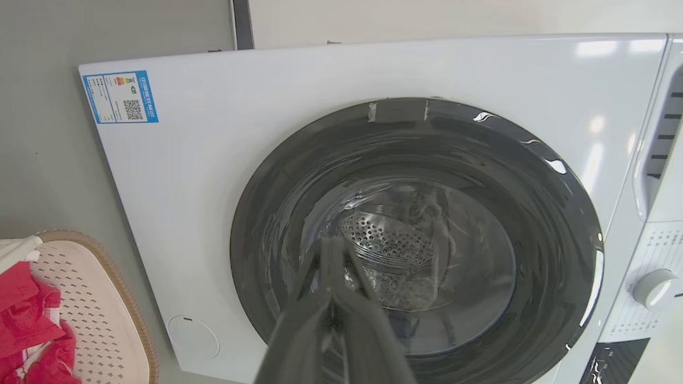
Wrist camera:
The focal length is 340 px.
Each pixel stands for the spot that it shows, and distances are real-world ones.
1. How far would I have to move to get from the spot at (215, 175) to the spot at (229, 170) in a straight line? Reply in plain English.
2.1 cm
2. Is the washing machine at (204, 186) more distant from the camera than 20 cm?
yes
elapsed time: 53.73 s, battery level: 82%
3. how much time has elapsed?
53.73 s have elapsed.
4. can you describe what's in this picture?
a gripper is in front of a white front-loading washing machine with a dark round door, with a basket of red and white cloth off to the side.
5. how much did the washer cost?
can't tell from a photo
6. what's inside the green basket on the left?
it's not green, it's pale pink, with red and white cloth in it
